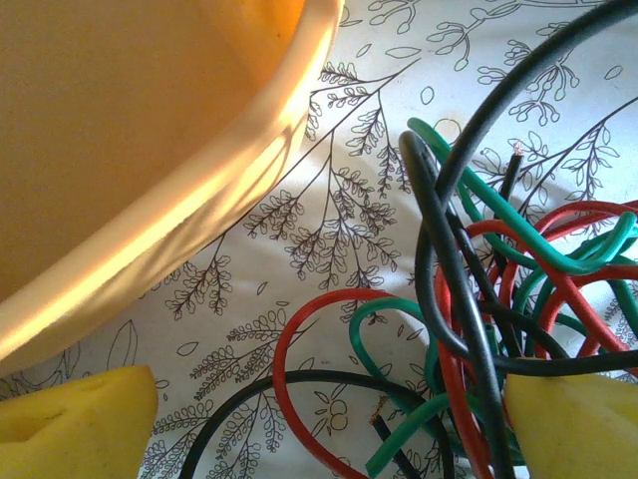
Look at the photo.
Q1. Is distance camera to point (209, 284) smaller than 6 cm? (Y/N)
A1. N

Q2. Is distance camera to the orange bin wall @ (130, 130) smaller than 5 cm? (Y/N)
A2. N

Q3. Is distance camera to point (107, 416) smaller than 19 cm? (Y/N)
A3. Y

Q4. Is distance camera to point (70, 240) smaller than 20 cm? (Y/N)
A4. Y

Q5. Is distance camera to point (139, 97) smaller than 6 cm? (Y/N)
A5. N

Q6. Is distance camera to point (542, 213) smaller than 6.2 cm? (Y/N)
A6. N

